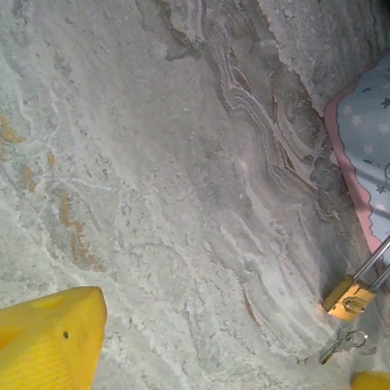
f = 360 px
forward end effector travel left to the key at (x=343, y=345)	4.0 inches.
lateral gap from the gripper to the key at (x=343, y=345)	Right: 2.7 inches.
